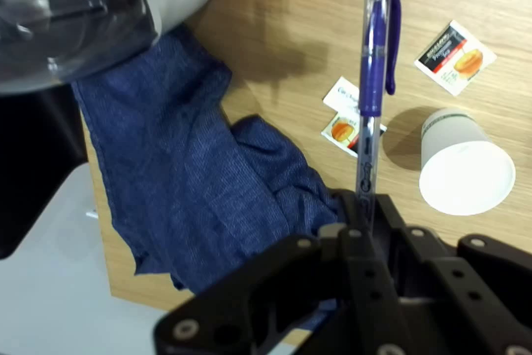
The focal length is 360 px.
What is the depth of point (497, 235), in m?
0.533
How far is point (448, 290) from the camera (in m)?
0.091
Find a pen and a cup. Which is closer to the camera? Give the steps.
Pen: at (381, 22), depth ≈ 13.6 cm
Cup: at (469, 170), depth ≈ 35.2 cm
Compare the depths: 13.6 < 35.2
Answer: pen
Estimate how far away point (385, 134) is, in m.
0.459
